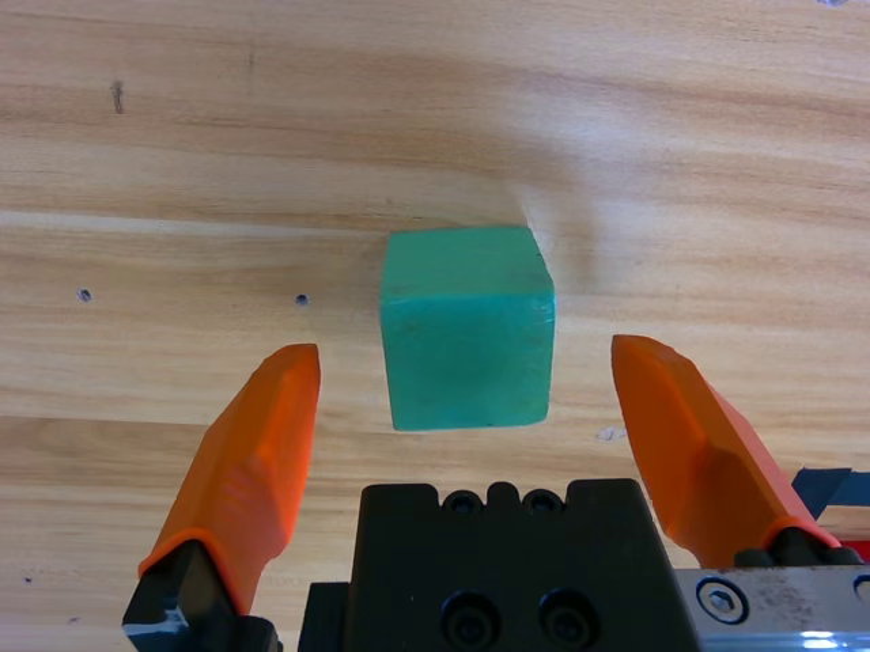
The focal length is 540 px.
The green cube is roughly 40 millimetres across.
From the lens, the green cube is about 123 millimetres away.
